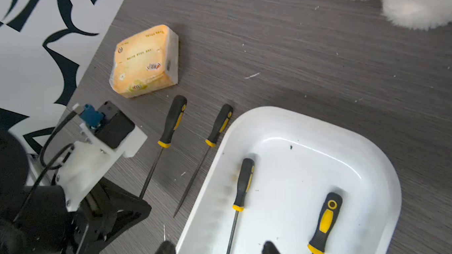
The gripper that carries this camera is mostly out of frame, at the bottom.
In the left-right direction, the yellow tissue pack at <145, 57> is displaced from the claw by 13.9 centimeters left.
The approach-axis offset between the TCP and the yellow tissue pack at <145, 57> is 34.4 centimeters.
